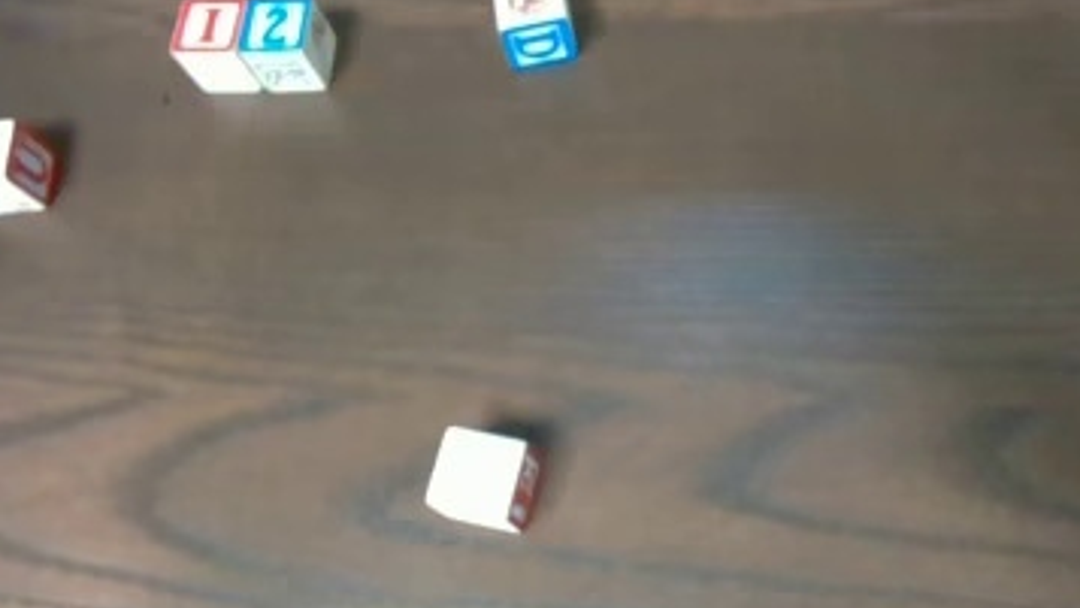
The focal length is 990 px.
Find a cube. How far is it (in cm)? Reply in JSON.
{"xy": [482, 488], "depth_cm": 35.2}
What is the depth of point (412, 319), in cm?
40.8
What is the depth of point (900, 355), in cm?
38.6
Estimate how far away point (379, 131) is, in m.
0.439
